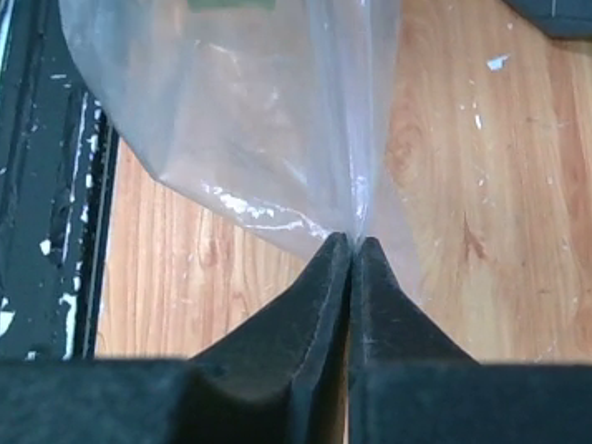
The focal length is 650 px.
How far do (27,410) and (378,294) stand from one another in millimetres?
76

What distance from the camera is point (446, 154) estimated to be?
36.9cm

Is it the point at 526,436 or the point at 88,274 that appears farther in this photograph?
the point at 88,274

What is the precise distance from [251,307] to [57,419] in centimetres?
32.5

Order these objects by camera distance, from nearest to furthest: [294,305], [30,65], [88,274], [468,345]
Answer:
[294,305] → [468,345] → [88,274] → [30,65]

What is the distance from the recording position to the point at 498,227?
355mm

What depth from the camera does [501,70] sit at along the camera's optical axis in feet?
1.24

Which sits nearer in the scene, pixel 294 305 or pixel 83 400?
pixel 83 400

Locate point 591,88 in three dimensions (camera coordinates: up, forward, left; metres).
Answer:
(0.081, 0.371, -0.180)

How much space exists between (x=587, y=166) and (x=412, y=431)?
14.51 inches

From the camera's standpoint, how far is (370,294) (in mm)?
105

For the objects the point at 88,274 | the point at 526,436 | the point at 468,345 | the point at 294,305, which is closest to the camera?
the point at 526,436

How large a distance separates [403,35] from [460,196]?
0.356 ft

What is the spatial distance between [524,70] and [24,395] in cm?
38.9

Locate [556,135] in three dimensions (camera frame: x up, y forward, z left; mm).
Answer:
(51, 366, -155)

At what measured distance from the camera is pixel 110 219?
378 mm

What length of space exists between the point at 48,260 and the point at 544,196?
0.917 feet

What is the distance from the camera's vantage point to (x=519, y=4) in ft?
1.24

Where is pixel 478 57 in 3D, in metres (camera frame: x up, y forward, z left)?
(0.102, 0.383, -0.112)

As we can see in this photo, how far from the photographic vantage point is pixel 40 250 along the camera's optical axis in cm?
37.7

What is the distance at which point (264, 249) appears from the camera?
36.5 centimetres

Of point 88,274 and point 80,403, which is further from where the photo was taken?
point 88,274

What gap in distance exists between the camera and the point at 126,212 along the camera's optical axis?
1.239 feet
